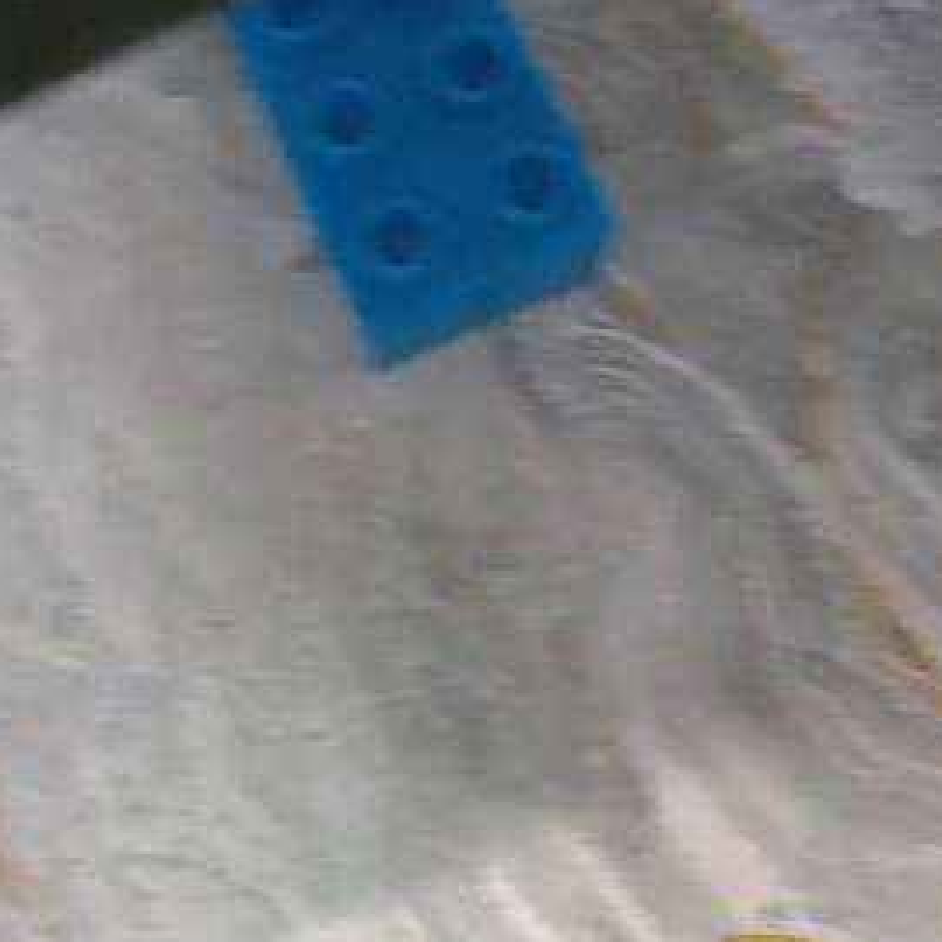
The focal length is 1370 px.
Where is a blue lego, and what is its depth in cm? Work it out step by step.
Pixel: (432, 152)
Edges: (300, 184), (541, 81)
Size in the image = √((541 - 300)² + (184 - 81)²) = 262 px
Physical size ≈ 3.1 cm
Depth = focal length · physical size / size in the image = 1370 · 3.1 / 262 = 16.2 cm
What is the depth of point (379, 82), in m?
0.160
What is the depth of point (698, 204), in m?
0.177
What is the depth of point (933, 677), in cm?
16.5
